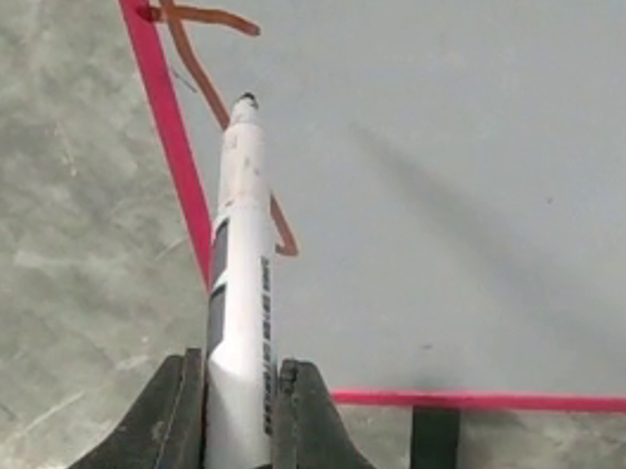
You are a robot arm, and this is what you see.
Distance from camera: which is greater, the point at 302,58 or the white marker at 238,261?
(A) the point at 302,58 (B) the white marker at 238,261
Answer: (A)
What is the distance between the camera and the point at 3,325?
(A) 34 cm (B) 4 cm (C) 16 cm (D) 8 cm
Answer: (A)
Which is closest to the camera between the point at 409,136 and the point at 93,95?
(A) the point at 93,95 (B) the point at 409,136
Answer: (B)
I'd like the distance from the camera to the point at 105,183.
(A) 35 cm (B) 67 cm
Answer: (A)
Report the depth difference of the point at 10,240 with respect to the point at 392,306.
(A) 5 cm (B) 8 cm (C) 15 cm (D) 26 cm
Answer: (B)
